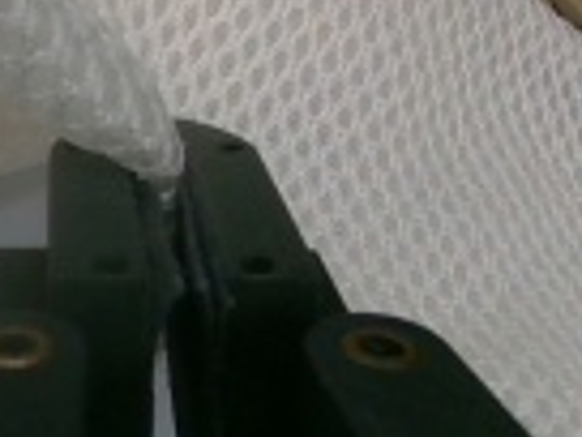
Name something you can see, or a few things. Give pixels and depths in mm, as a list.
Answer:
- fabric (434, 79): 180 mm

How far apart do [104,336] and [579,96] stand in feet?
0.482

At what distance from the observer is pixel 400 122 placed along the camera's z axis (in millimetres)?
173

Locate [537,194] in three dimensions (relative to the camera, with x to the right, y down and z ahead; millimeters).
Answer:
(44, -5, 190)

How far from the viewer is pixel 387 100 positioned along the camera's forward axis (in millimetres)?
172

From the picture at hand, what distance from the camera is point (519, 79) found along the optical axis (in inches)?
7.64

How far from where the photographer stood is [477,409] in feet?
0.230

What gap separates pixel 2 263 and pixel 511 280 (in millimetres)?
113

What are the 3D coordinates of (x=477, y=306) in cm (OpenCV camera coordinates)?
(3.0, 1.4, 17.0)

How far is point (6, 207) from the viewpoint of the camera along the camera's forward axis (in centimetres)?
15.6

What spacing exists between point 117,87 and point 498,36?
0.115 m

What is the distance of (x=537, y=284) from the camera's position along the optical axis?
0.181 metres

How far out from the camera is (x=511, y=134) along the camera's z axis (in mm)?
190

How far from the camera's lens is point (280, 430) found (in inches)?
3.29

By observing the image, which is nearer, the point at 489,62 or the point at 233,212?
the point at 233,212

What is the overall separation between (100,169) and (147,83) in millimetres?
11
